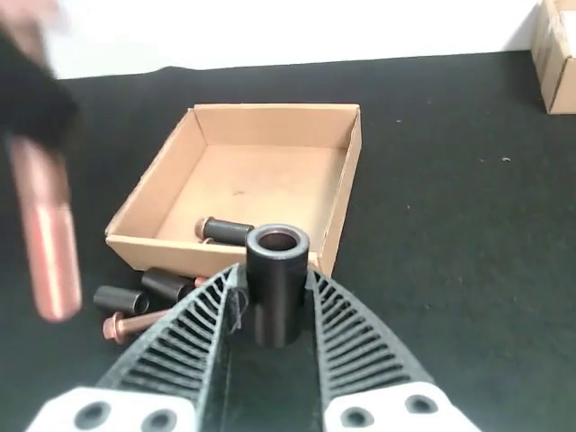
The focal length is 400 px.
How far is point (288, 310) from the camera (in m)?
0.131
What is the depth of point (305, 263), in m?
0.126
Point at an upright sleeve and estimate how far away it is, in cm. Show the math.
Position in the image: (277, 298)
Endpoints: (277, 224), (277, 347)
Span in the image = 347 - 224 = 123 px
Actual span ≈ 4.2 cm
Distance from the camera = focal length · actual span / span in the image = 400 · 4.2 / 123 = 13.7 cm
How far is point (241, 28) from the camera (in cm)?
48.5
